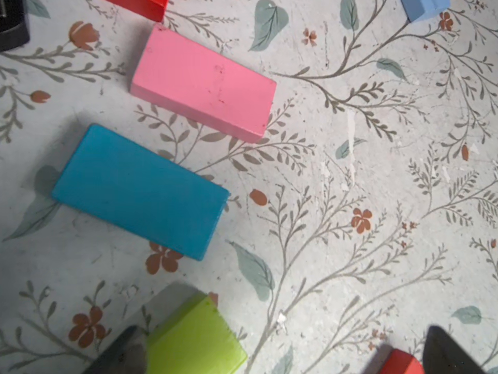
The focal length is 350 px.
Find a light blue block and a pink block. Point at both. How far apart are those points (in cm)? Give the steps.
Light blue block: pixel (119, 183), depth: about 13.2 cm
Pink block: pixel (185, 77), depth: about 15.1 cm
Difference across the image: about 4.5 cm
Depth difference = 15.1 - 13.2 = 1.9 cm
Distance = sqrt(difference across the image^2 + depth difference^2) = sqrt(4.5^2 + 1.9^2) = 4.9 cm
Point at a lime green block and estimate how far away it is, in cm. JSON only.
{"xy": [195, 353], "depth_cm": 13.2}
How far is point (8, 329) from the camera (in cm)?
12.1
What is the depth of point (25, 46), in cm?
13.9
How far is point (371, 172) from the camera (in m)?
0.204
